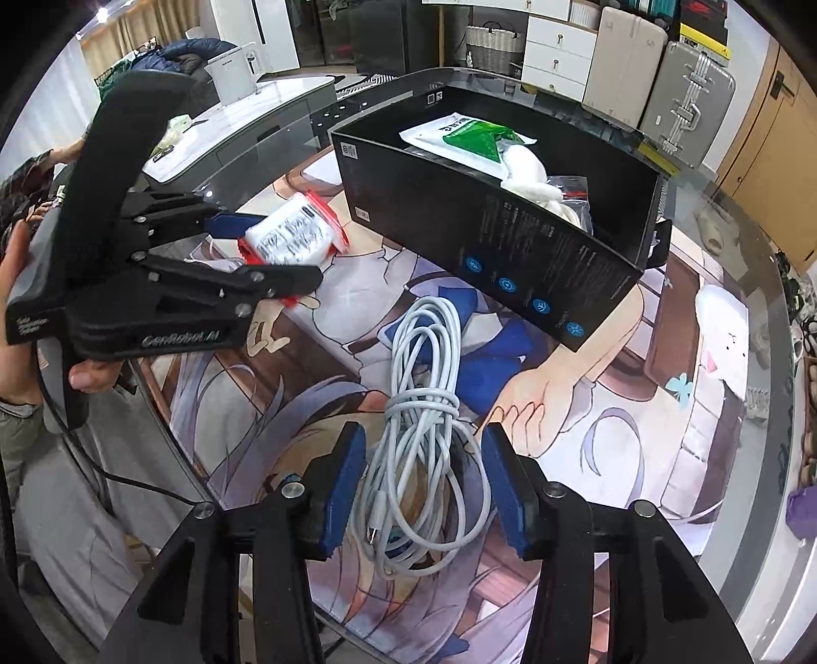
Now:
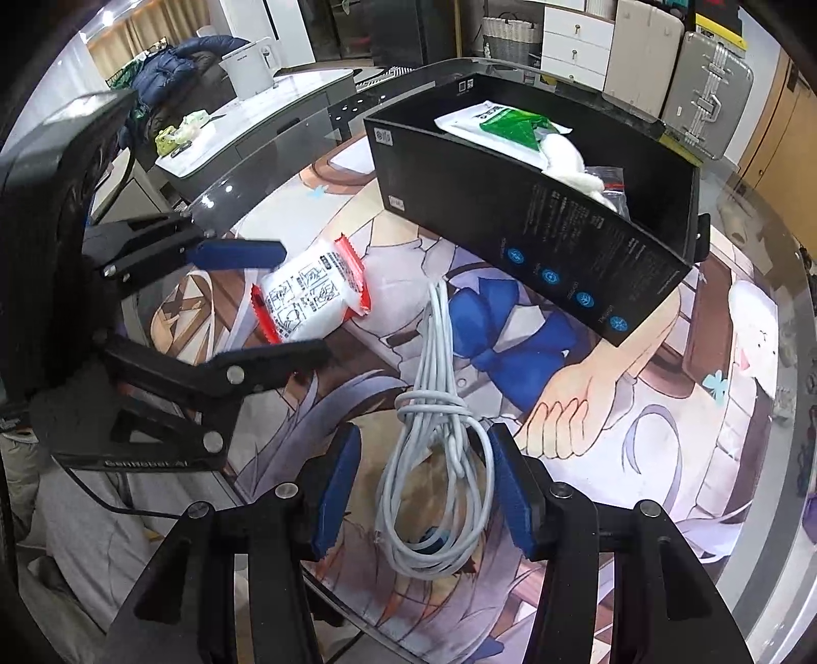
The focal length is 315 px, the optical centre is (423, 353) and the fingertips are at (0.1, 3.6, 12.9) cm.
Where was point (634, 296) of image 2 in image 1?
[589, 302]
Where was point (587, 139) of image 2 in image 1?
[552, 149]
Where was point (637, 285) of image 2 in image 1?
[590, 291]
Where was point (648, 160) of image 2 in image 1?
[609, 169]
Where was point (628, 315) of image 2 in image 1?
[583, 321]
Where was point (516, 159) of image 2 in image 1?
[476, 170]
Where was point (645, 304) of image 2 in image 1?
[599, 310]
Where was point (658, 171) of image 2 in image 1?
[618, 180]
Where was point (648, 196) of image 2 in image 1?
[611, 204]
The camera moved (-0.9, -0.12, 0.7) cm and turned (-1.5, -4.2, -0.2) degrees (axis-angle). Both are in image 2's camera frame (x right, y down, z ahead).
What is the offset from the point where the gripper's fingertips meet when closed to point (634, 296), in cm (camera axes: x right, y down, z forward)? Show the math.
In image 1: (589, 302)
Lens distortion: too large to triangulate
Estimated depth ≈ 11.5 cm
Right of the camera ≈ 9.4 cm
Down from the camera ≈ -2.5 cm
From the fingertips = (right, down, depth) - fingertips = (9.4, -2.5, 11.5) - (0.1, 3.6, 12.9) = (9.3, -6.1, -1.4) cm
Between the fingers? no
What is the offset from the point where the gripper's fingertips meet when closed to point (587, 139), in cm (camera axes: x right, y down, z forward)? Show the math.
In image 1: (552, 149)
Lens distortion: too large to triangulate
Estimated depth ≈ 15.8 cm
Right of the camera ≈ 11.4 cm
Down from the camera ≈ -14.9 cm
From the fingertips = (right, down, depth) - fingertips = (11.4, -14.9, 15.8) - (0.1, 3.6, 12.9) = (11.3, -18.5, 2.9) cm
Between the fingers? no
